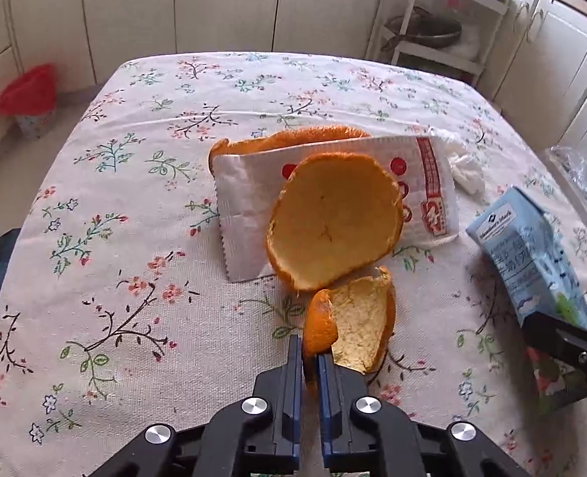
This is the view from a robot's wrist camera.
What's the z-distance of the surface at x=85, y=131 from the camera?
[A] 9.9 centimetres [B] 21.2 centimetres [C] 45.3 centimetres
[B] 21.2 centimetres
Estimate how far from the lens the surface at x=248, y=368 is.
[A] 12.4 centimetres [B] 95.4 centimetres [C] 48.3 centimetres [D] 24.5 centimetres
[A] 12.4 centimetres
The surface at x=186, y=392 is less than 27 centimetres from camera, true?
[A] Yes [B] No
[A] Yes
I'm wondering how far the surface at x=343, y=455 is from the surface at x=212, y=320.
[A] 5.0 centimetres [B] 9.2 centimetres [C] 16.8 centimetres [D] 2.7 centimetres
[B] 9.2 centimetres
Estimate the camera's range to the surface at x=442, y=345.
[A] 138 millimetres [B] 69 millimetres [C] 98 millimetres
[A] 138 millimetres
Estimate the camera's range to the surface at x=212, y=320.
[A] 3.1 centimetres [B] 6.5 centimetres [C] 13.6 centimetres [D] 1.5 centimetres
[C] 13.6 centimetres
